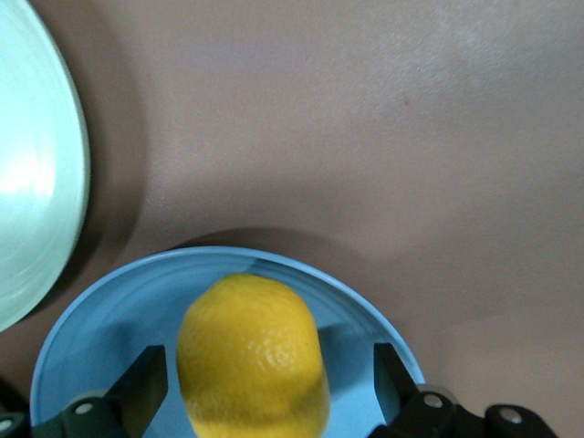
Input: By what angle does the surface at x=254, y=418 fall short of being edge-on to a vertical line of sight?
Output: around 78°
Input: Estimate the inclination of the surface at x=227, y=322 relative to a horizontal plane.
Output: around 42°
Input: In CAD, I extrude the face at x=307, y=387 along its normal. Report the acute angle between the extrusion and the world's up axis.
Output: around 48°
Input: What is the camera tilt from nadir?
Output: around 12°
